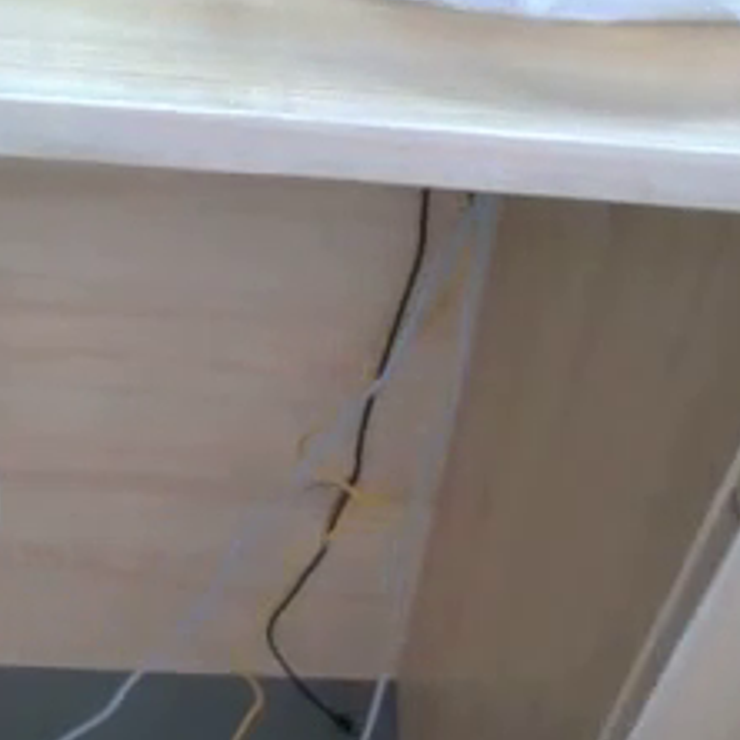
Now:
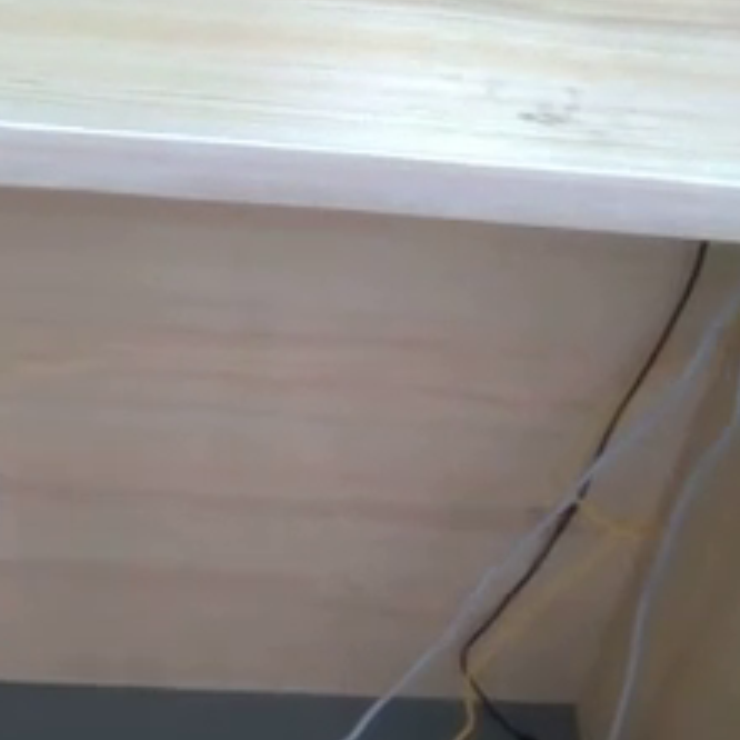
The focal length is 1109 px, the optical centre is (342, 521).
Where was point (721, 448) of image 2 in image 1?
[465, 416]
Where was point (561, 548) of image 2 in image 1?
[345, 521]
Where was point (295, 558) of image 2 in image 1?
[80, 530]
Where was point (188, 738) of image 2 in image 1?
out of view
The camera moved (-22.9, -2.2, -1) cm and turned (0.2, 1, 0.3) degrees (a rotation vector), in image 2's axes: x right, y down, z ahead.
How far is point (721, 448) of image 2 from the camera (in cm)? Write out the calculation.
Match in image 1: (465, 416)
Lens distortion: small
With the camera's turn undone = (465, 416) rotated by (-0.2, -1, -0.3) degrees = (445, 419)
Parallax in x = 445 - 721 = -276 px
Pixels from centre = 445 - 342 = 103 px
Depth = (focal length * move right - pixels from centre * move ahead) / parallax = (1109 * (-22.9) - 103 * (-1)) / (-276) = (-25396.1 - (-103)) / (-276) = -25293.1 / (-276) = 91.6 cm
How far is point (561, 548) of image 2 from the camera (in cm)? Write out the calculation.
Match in image 1: (345, 521)
Lens distortion: small
With the camera's turn undone = (345, 521) rotated by (-0.2, -1, -0.3) degrees = (326, 525)
Parallax in x = 326 - 561 = -235 px
Pixels from centre = 326 - 342 = -16 px
Depth = (focal length * move right - pixels from centre * move ahead) / parallax = (1109 * (-22.9) - (-16) * (-1)) / (-235) = (-25396.1 - 16) / (-235) = -25412.1 / (-235) = 108.1 cm
